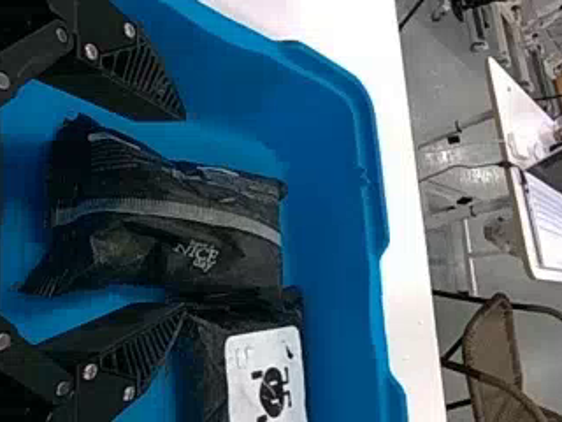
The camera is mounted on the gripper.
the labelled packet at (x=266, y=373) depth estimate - 0.211 meters
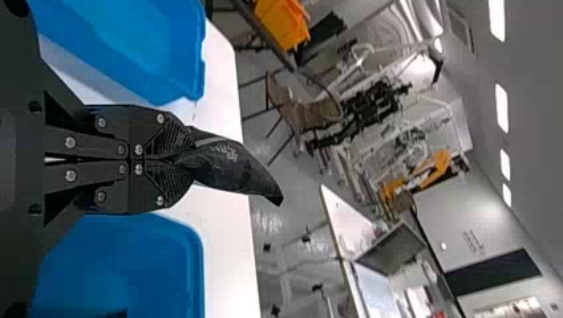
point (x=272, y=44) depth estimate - 1.486 meters
